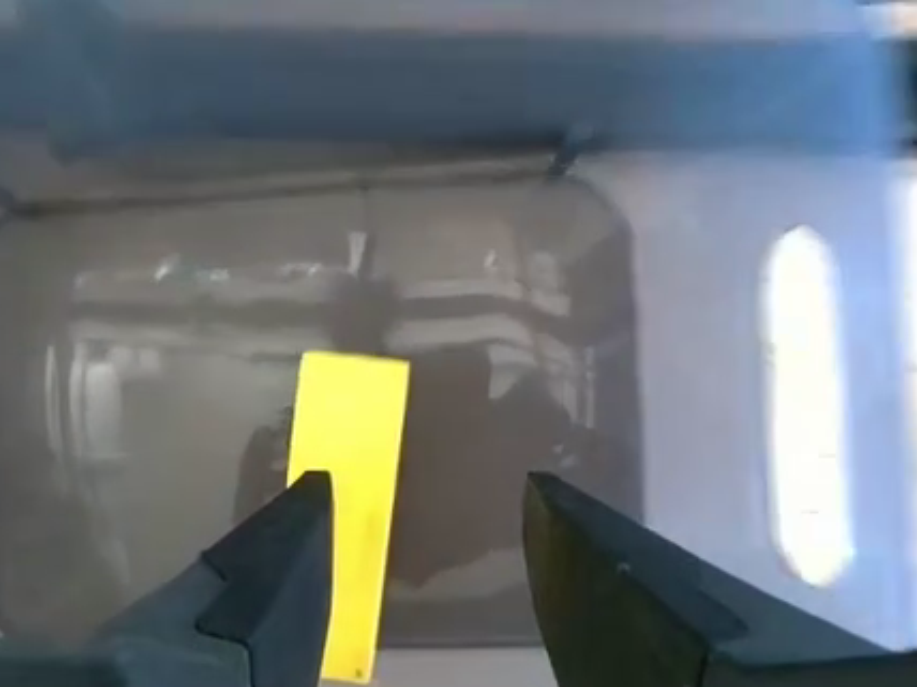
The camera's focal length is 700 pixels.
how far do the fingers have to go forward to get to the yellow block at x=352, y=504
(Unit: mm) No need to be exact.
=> about 47 mm
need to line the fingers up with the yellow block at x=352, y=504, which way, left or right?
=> left
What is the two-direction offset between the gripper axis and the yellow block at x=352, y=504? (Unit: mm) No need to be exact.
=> left by 12 mm / down by 24 mm
